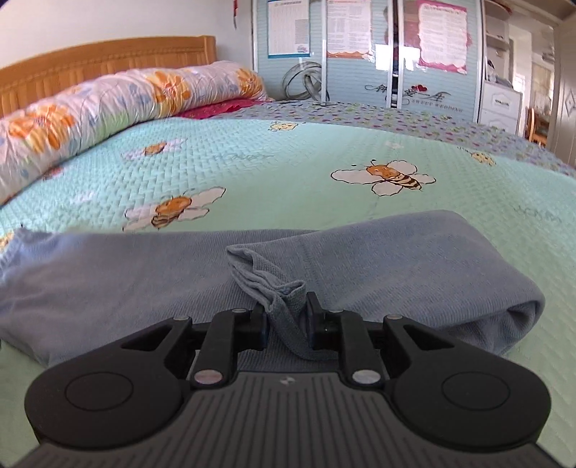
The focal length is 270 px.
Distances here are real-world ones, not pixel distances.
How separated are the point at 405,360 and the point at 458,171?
51.3 cm

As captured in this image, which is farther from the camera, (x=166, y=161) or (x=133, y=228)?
(x=166, y=161)

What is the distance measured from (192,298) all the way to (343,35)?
246.8cm

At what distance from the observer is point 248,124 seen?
2.594ft

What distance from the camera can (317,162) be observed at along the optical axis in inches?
18.27

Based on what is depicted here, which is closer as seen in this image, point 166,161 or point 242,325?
point 242,325

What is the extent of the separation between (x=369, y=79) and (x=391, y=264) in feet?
7.628

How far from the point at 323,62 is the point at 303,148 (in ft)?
6.574

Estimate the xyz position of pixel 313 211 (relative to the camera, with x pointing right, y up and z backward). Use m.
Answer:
(0.028, 0.028, -0.313)

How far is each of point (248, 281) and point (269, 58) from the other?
261.7cm

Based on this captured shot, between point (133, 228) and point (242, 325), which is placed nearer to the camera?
point (242, 325)

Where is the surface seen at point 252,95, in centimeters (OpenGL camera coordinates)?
(-20.8, 78.5, -135.3)

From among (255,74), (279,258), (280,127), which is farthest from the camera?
(255,74)

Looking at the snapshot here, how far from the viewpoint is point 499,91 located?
1452 millimetres

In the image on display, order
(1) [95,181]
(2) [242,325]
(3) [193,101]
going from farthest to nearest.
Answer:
(3) [193,101] → (1) [95,181] → (2) [242,325]

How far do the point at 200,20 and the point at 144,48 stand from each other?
0.688m

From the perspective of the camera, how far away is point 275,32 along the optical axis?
1.973 metres

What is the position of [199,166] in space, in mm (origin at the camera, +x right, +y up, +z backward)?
(-168, 129, -473)

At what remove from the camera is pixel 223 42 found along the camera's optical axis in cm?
173.0

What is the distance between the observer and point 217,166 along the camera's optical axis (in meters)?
0.471

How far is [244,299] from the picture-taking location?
0.161 m

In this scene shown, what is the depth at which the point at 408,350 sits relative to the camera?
0.211 ft

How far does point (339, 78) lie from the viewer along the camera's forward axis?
2049 mm
